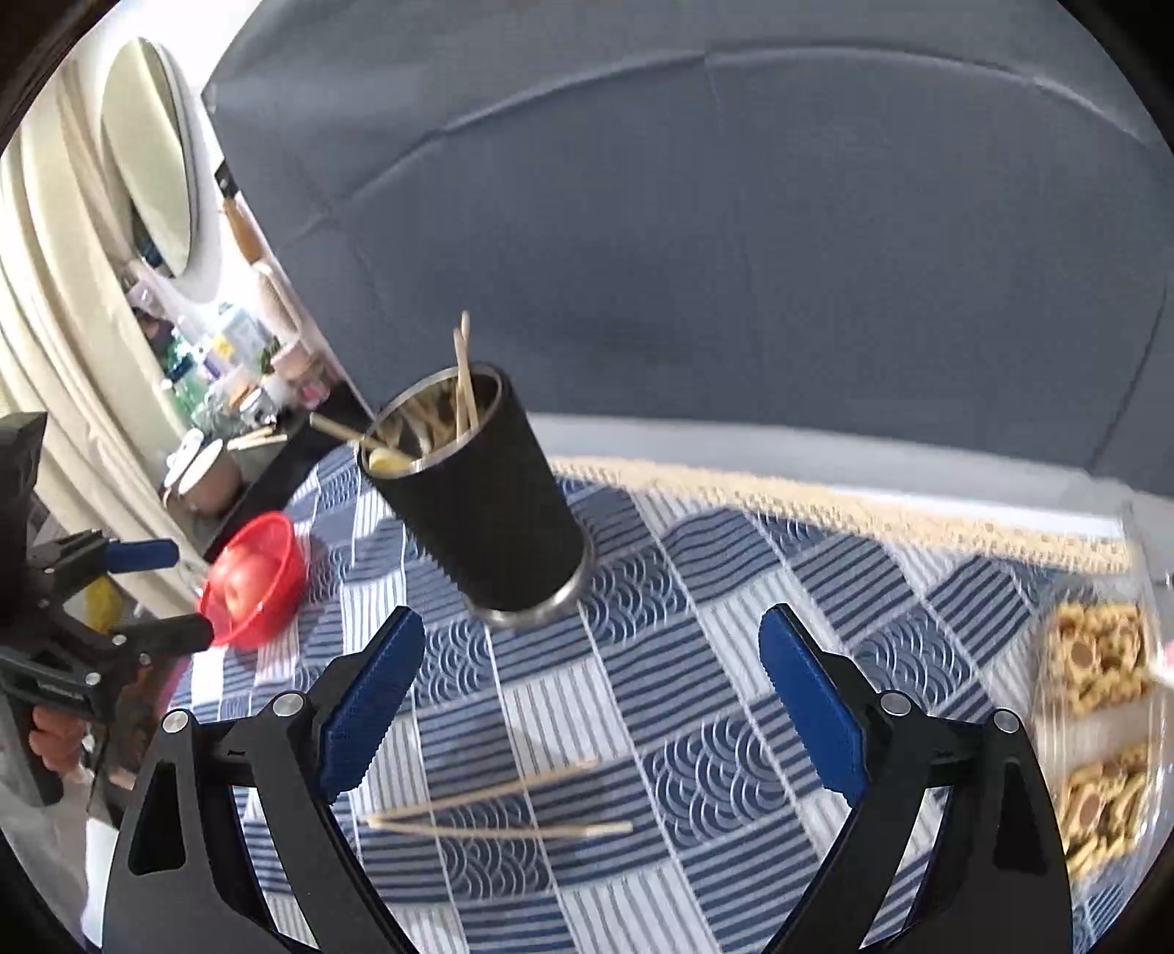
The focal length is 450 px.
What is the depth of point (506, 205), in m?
0.304
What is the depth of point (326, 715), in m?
0.067
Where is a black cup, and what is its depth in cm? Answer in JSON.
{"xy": [483, 501], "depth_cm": 25.0}
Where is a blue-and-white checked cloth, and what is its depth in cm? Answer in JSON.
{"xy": [650, 680], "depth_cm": 27.2}
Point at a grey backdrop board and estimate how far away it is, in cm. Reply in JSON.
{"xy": [853, 216], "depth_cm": 20.8}
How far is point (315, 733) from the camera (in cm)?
6.3
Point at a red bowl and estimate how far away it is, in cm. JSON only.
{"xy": [266, 534], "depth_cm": 44.8}
